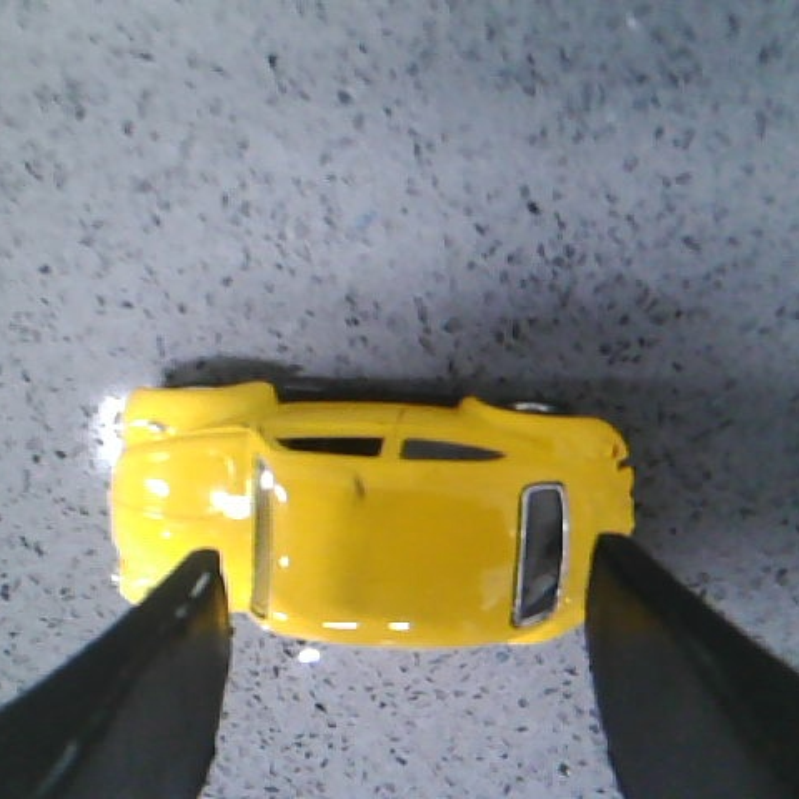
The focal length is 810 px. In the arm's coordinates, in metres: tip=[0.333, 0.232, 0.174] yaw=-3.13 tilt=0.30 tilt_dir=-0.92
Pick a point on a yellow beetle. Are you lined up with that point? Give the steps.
Yellow beetle: pixel (367, 523)
Where the gripper would land: (440, 553)
Error right in the image ≈ -0.012 m
Error up in the image ≈ 0.005 m
Image right, in the arm's axes = (cos(yaw), sin(yaw)) = (cos(-3.13), sin(-3.13)) = (-1.000, -0.012)
Image up, in the arm's axes = (-sin(yaw), cos(yaw)) = (0.012, -1.000)
Move = error right × image right + error up × image up = -0.012 × (-1.000, -0.012) + 0.005 × (0.012, -1.000) = (0.012, -0.005) m
New position = tip + move = (0.333, 0.232) + (0.012, -0.005) = (0.345, 0.227) m
Distance to move = √(0.012² + (-0.005)²) = 0.013 m
Lined up (within 0.02 m)? 0.013 < 0.02, so yes
